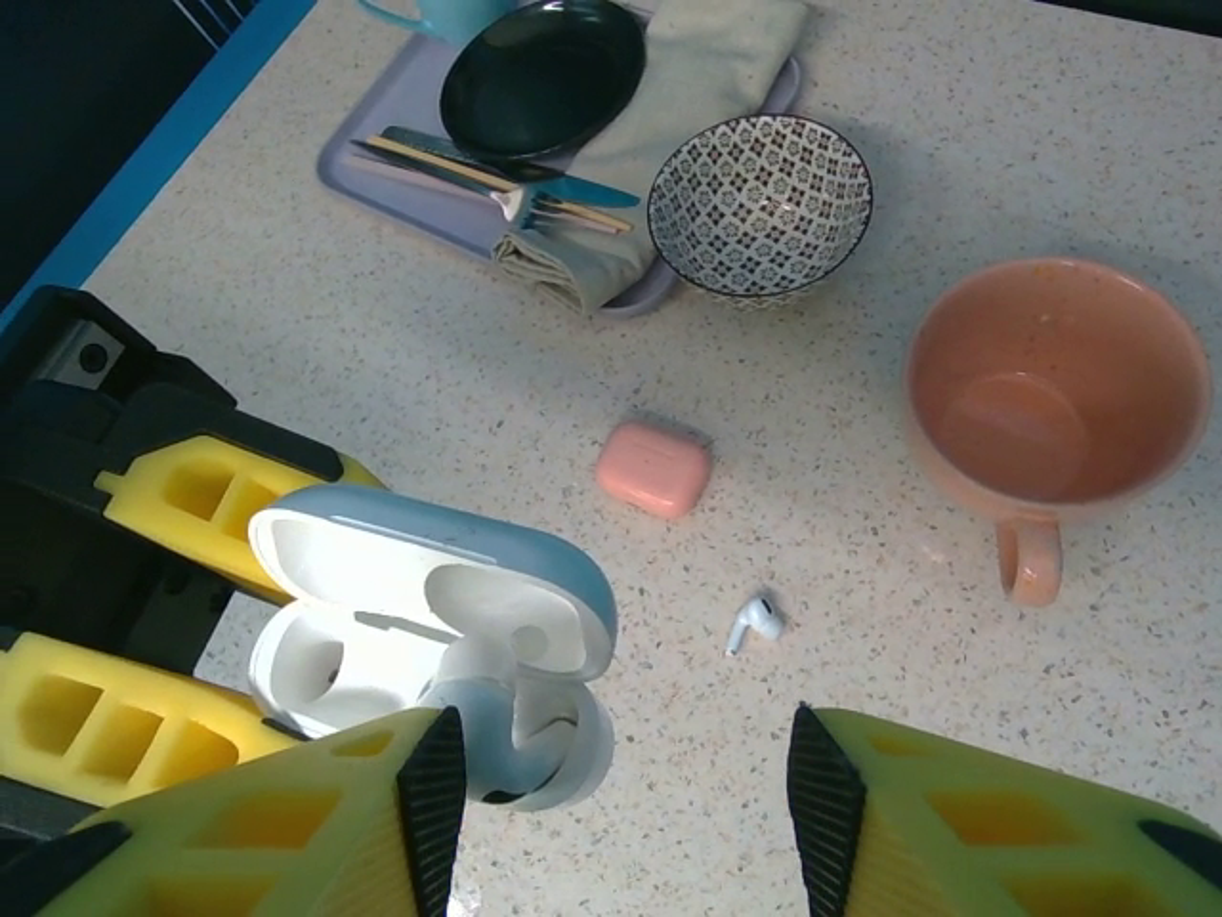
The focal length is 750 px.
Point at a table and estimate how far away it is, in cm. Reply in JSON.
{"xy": [917, 650], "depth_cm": 35.7}
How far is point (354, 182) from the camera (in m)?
0.551
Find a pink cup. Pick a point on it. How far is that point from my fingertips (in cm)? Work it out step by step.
Where the fingertips would meet: pixel (624, 744), depth ~ 9.3 cm
Pink cup: pixel (1051, 402), depth ~ 37.3 cm
Ahead = object depth - fingertip depth = 37.3 - 9.3 = 28.0 cm
Right of the fingertips ~ 21.8 cm
Down from the fingertips ~ -6.7 cm
Distance = sqrt(ahead**2 + right**2 + down**2) = sqrt(28.0**2 + 21.8**2 + (-6.7)**2) = 36.1 cm
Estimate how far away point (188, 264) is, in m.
0.569
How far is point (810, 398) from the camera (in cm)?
41.4
